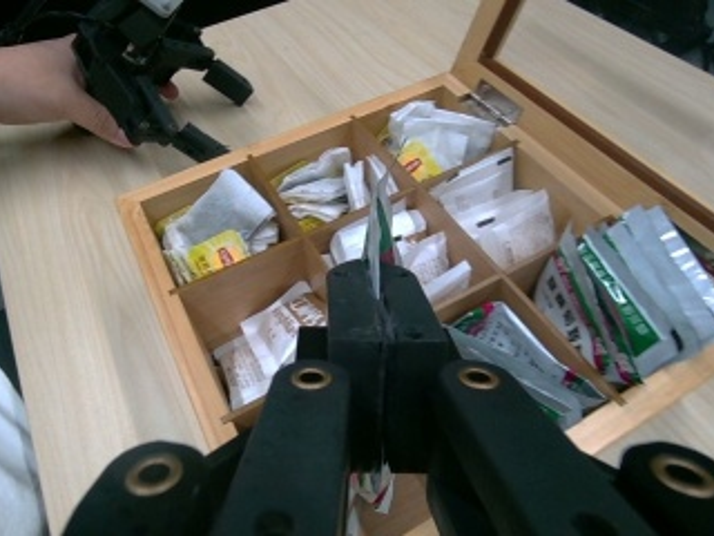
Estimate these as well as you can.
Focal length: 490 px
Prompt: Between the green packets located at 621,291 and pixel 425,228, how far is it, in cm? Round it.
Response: about 10 centimeters

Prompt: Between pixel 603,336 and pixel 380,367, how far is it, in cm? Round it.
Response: about 16 centimeters

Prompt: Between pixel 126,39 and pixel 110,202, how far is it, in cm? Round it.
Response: about 12 centimeters

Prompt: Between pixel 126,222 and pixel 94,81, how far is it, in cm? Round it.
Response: about 15 centimeters

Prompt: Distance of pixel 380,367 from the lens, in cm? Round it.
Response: about 8 centimeters

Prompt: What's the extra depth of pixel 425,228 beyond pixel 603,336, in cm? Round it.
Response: about 6 centimeters

